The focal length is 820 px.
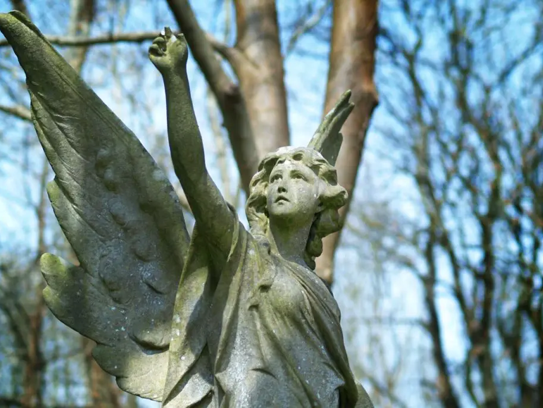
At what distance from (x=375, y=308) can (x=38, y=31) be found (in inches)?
692

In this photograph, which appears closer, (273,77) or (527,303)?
(273,77)

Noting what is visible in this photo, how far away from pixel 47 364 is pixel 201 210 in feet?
31.1

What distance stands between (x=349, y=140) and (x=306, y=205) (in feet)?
11.7

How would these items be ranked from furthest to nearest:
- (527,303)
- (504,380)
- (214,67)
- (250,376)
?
(504,380)
(527,303)
(214,67)
(250,376)

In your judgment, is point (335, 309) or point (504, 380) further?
point (504, 380)

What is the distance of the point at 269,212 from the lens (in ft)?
11.4

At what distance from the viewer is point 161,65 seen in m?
3.00

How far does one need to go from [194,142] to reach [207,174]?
5.6 inches

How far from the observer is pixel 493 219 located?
1105cm

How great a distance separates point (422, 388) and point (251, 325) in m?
15.9

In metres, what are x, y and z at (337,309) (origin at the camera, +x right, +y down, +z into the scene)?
(0.27, 0.44, 3.41)

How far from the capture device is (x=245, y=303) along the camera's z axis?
125 inches

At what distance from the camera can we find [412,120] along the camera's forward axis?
1273 cm

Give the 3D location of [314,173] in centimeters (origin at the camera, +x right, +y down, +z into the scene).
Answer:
(19, -14, 360)

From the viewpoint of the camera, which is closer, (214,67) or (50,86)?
(50,86)

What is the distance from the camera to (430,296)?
11.9 meters

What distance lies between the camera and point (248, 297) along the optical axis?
319 centimetres

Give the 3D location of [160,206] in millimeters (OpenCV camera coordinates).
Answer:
(-465, 10, 3451)

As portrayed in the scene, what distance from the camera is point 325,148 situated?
4204mm

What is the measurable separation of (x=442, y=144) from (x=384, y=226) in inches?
83.5

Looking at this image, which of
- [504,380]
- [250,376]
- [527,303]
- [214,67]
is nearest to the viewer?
[250,376]

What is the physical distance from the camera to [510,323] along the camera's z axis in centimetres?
1275
